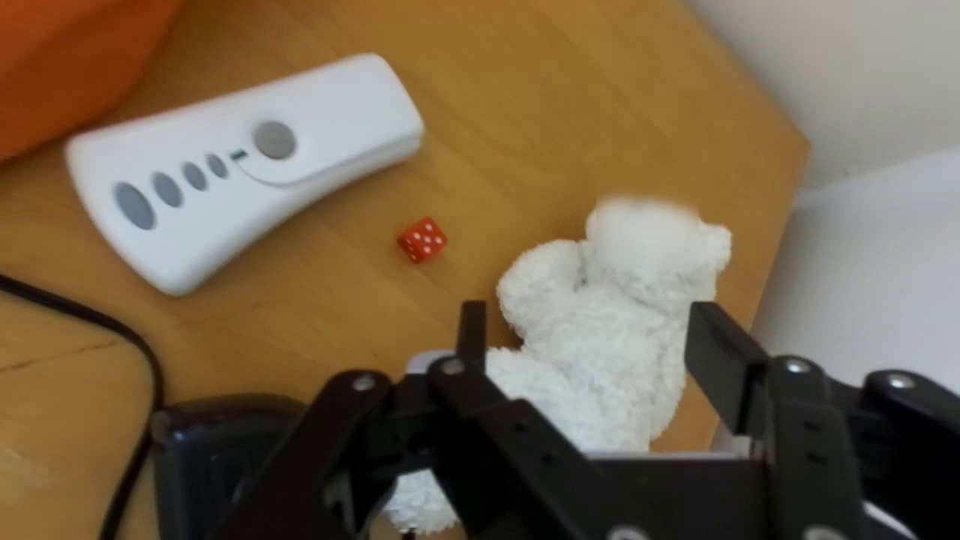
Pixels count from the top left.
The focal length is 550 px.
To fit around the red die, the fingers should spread 1.9 cm.
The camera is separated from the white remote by 20.2 cm.
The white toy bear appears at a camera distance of 24.1 cm.
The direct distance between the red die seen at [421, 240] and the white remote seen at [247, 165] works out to 8.1 cm.
